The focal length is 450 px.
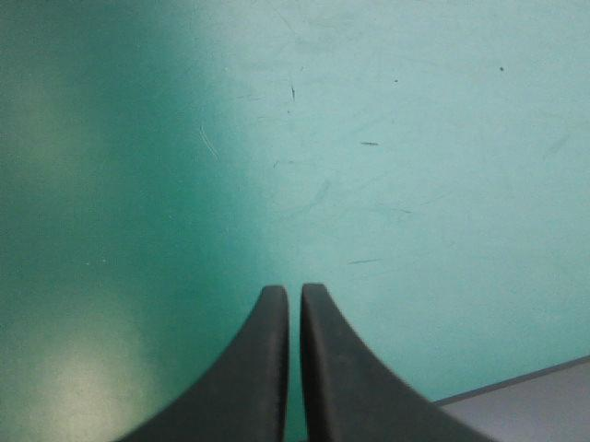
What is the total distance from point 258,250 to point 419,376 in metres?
0.095

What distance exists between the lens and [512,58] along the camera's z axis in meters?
0.256

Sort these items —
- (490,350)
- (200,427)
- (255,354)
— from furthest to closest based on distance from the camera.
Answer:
(490,350) → (255,354) → (200,427)

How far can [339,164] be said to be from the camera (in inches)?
9.41

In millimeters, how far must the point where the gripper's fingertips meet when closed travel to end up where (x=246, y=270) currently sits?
106

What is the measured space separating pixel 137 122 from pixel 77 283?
0.088m

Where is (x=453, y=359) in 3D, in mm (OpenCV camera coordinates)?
(75, 75, 212)

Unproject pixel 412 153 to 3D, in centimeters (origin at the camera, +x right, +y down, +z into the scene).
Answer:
(6.4, -2.4, 24.1)

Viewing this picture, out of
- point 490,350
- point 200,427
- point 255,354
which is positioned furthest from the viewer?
point 490,350

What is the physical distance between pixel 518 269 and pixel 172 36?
22.2cm

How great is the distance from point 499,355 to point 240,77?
19.2 centimetres

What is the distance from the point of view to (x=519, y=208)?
0.232m

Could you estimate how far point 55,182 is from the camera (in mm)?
236

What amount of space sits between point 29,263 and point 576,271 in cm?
26.6

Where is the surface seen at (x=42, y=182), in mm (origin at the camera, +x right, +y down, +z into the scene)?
(-127, -8, 236)

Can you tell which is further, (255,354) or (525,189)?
(525,189)

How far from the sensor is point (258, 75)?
254mm

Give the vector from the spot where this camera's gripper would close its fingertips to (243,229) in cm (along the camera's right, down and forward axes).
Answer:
(-2.6, -1.6, 10.9)

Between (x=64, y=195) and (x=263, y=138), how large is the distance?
10.5 cm

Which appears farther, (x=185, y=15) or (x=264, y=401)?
(x=185, y=15)

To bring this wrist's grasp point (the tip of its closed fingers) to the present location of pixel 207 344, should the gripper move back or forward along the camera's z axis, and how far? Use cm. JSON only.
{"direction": "forward", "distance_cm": 9.4}

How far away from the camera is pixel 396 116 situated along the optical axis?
247 millimetres

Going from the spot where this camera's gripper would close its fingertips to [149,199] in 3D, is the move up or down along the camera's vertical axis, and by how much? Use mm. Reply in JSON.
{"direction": "up", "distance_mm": 31}

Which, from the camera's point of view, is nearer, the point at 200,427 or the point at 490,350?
the point at 200,427

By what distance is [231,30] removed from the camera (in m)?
0.262

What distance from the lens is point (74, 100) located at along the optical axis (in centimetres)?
24.9

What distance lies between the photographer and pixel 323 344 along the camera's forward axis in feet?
0.282
